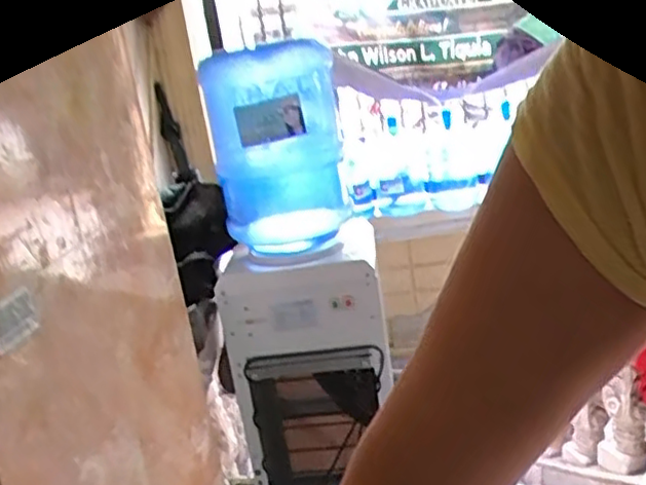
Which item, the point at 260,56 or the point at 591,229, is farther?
the point at 260,56

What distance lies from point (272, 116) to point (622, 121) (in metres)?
1.003

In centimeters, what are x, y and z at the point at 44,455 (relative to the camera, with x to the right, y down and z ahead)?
(-23.0, 17.6, 56.6)

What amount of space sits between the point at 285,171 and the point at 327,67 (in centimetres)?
21.6

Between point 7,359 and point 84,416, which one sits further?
point 84,416

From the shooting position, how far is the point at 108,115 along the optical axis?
2.603 feet

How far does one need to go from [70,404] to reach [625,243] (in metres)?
0.517

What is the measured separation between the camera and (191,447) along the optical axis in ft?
2.840

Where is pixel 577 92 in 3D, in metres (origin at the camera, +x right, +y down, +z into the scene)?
(0.095, -0.056, 0.256)

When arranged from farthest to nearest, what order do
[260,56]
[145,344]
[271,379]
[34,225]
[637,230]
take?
[271,379]
[260,56]
[145,344]
[34,225]
[637,230]

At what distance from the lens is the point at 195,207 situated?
154.7 cm

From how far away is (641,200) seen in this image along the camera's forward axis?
245 mm

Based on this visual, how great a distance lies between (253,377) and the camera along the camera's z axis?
4.435 feet

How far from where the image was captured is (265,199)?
1.332 metres

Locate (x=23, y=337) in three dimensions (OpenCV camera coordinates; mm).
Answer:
(-243, 77, 557)

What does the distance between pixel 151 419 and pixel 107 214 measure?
240mm

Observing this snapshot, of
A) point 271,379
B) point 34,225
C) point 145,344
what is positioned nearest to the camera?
point 34,225

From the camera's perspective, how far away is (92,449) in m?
0.645

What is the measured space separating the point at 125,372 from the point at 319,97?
78.2 cm

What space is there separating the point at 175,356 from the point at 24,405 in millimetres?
305

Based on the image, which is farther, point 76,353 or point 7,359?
point 76,353

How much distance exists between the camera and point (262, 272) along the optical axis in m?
1.363

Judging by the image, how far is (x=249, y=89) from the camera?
54.28 inches
